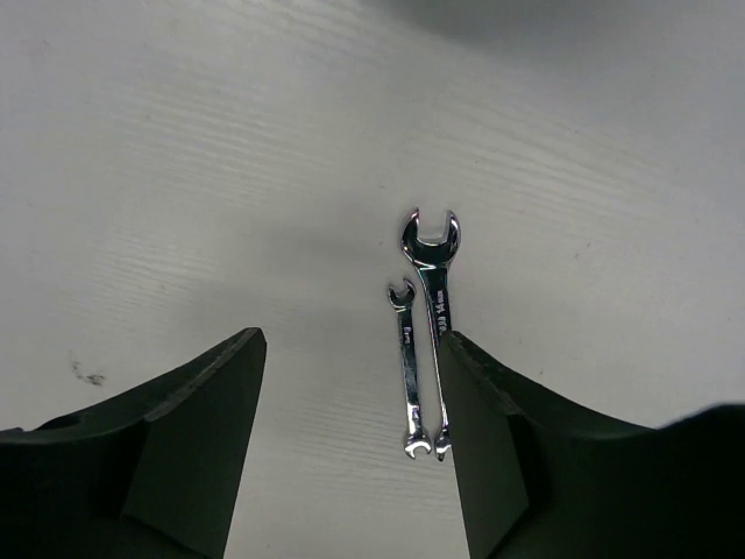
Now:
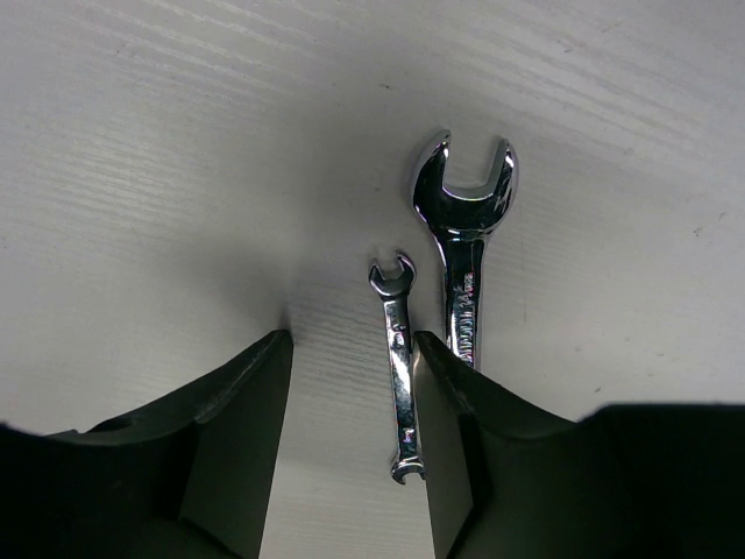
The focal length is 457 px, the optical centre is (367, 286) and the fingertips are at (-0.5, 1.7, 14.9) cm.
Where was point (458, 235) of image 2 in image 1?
[429, 266]
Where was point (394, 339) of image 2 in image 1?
[403, 338]
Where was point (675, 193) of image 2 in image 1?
[556, 234]
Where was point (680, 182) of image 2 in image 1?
[557, 227]
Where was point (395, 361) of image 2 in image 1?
[404, 355]
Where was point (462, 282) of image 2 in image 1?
[436, 296]
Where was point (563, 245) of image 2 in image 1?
[495, 269]
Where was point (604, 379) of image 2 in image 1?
[544, 363]
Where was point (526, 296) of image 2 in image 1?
[478, 304]
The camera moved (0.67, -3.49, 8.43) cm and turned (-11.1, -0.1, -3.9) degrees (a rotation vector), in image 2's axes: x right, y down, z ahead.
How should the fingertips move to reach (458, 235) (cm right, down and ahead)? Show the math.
In image 1: (429, 266)
Lens distortion: small
Without the rotation = (429, 266) rotated by (11.1, 0.1, 3.9) degrees = (436, 180)
Disparity in y = 180 - 235 = -55 px
Pixels from centre = 180 - 286 = -106 px
Depth = (focal length × move down - pixels from centre × move ahead) / disparity = (457 × (-3.49) - (-106) × 8.43) / (-55) = (-1594.93 - (-893.58)) / (-55) = -701.35 / (-55) = 12.8 cm
Right of the camera = (x - centre x) × depth / focal length = (458 - 367) × 12.8 / 457 = 2.5 cm
Down from the camera = (y - centre y) × depth / focal length = (235 - 286) × 12.8 / 457 = -1.4 cm
Offset = (right, down, depth) - fingertips = (2.5, -1.4, 12.8) - (-0.5, 1.7, 14.9) = (3.0, -3.1, -2.1) cm
Is that point where the fingertips would close? no
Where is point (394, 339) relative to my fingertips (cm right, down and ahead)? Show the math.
In image 1: (403, 338)
Lens distortion: small
Without the rotation = (403, 338) rotated by (11.1, 0.1, 3.9) degrees = (403, 252)
Disparity in y = 252 - 339 = -87 px
Pixels from centre = 252 - 286 = -34 px
Depth = (focal length × move down - pixels from centre × move ahead) / disparity = (457 × (-3.49) - (-34) × 8.43) / (-87) = (-1594.93 - (-286.62)) / (-87) = -1308.31 / (-87) = 15.0 cm
Right of the camera = (x - centre x) × depth / focal length = (394 - 367) × 15.0 / 457 = 0.9 cm
Down from the camera = (y - centre y) × depth / focal length = (339 - 286) × 15.0 / 457 = 1.7 cm
Offset = (right, down, depth) - fingertips = (0.9, 1.7, 15.0) - (-0.5, 1.7, 14.9) = (1.4, 0.0, 0.1) cm
Is that point where the fingertips would close? yes
